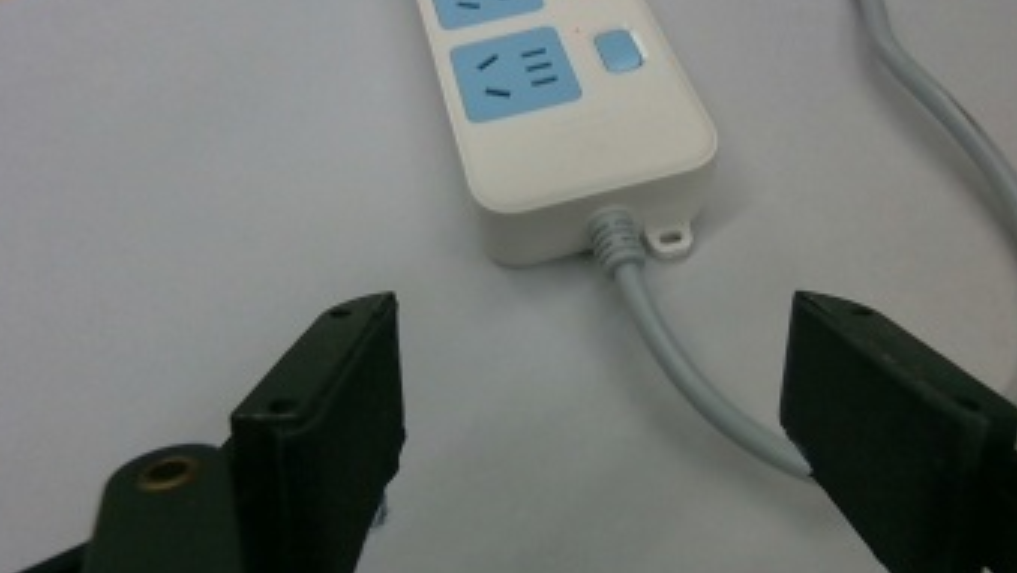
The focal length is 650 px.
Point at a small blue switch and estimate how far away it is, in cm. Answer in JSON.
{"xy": [616, 43], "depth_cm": 20.0}
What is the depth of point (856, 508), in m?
0.08
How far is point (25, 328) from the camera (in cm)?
19.5
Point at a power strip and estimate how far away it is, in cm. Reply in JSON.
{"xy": [583, 130], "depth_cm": 18.3}
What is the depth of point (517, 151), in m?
0.18
